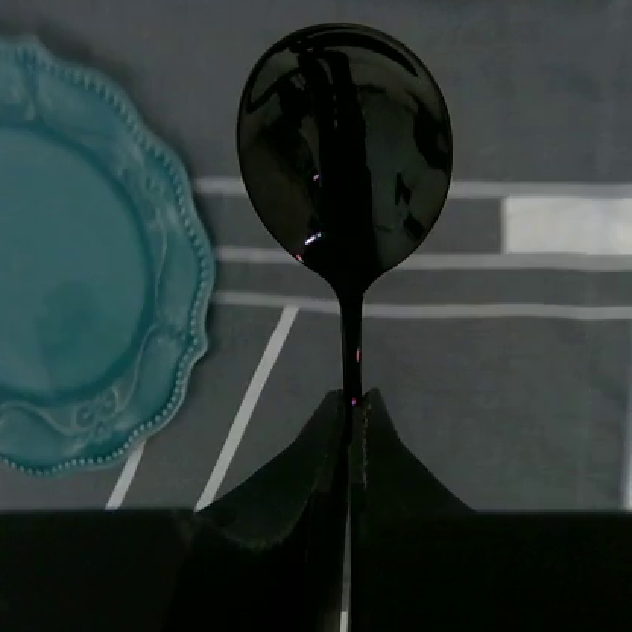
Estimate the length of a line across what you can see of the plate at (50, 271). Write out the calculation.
Physical size ≈ 19.6 cm
Edges: (50, 55), (50, 473)
Size in the image = 473 - 55 = 418 px
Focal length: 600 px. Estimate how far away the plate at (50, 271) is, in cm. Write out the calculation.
Distance = focal length * physical size / size in the image = 600 * 19.6 / 418 = 28.1 cm
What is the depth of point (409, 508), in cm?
7.8
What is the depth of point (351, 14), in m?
0.242
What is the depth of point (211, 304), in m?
0.281
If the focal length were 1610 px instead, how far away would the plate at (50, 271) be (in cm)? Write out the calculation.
Distance = focal length * physical size / size in the image = 1610 * 19.6 / 418 = 75.5 cm
